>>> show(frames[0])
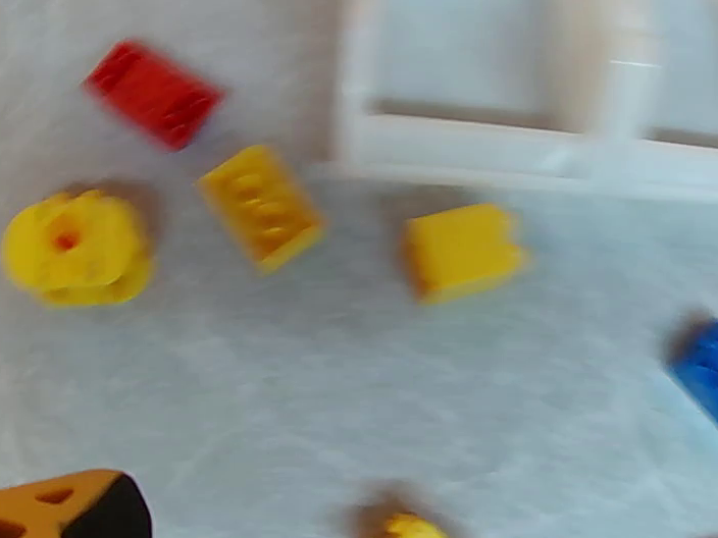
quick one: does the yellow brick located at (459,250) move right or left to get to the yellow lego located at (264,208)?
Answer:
left
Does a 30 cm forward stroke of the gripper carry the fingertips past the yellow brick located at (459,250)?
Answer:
Yes
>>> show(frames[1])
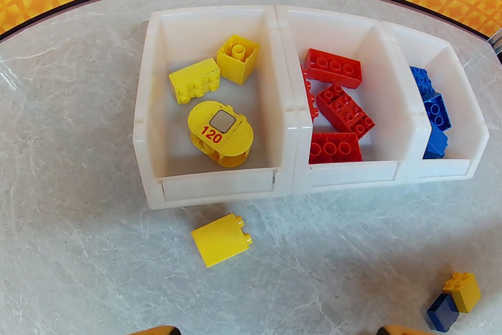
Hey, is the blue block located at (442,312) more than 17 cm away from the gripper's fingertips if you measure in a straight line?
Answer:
Yes
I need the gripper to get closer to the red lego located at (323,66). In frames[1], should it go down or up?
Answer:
up
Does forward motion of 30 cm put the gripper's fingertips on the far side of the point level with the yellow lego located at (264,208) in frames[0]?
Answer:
Yes
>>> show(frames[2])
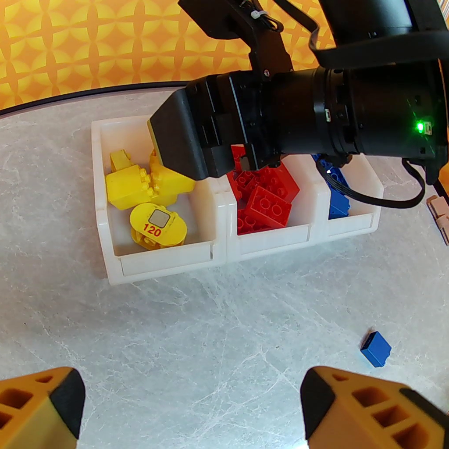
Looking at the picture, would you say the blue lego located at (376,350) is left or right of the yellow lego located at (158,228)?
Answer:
right
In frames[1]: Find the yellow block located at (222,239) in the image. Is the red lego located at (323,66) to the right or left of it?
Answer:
right
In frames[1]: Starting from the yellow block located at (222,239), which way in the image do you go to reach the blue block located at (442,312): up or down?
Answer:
down
